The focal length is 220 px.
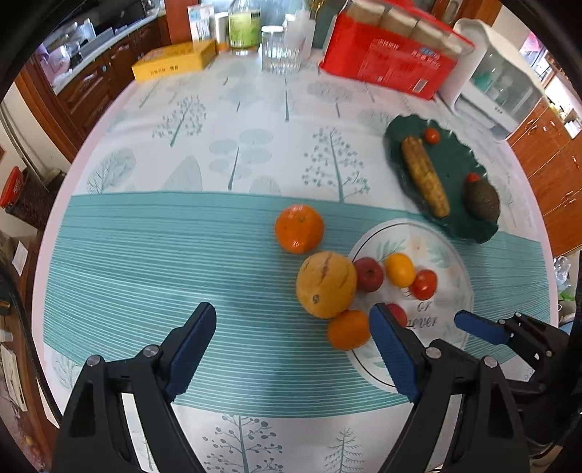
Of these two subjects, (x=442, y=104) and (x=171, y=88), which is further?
(x=442, y=104)

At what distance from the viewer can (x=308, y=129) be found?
28.2 centimetres

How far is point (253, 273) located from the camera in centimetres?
21.0

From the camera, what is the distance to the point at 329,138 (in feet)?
0.918

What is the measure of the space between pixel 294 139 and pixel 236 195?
0.114m

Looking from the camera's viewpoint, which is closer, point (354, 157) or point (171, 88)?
point (354, 157)

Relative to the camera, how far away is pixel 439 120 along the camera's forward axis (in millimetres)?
351

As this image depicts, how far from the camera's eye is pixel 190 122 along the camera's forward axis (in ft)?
0.892

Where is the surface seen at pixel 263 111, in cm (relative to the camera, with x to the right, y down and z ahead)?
(-3.8, -20.2, 28.9)

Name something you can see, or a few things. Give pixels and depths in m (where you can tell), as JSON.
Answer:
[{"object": "white case", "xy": [499, 73]}, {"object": "avocado", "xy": [482, 200]}, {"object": "glass jar", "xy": [280, 50]}, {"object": "round table", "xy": [182, 152], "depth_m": 0.250}]

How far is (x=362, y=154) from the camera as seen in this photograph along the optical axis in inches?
10.88

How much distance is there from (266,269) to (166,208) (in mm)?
134

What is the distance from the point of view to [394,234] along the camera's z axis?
0.786 feet

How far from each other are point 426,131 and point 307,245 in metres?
0.309

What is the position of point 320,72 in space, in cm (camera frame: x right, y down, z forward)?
(6.3, -35.7, 35.4)

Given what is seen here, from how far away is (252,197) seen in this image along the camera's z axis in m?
0.237

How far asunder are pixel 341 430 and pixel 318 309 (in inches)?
5.40

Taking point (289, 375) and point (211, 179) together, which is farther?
point (211, 179)
